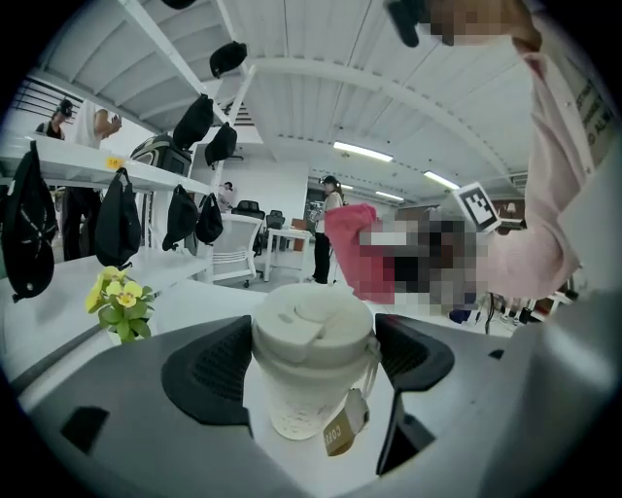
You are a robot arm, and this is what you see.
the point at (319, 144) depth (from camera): 3210 millimetres
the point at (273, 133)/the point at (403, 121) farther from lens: the point at (273, 133)
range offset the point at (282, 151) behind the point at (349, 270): 3594 millimetres
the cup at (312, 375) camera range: 64 millimetres
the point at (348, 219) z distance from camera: 184 millimetres
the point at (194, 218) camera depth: 497 millimetres
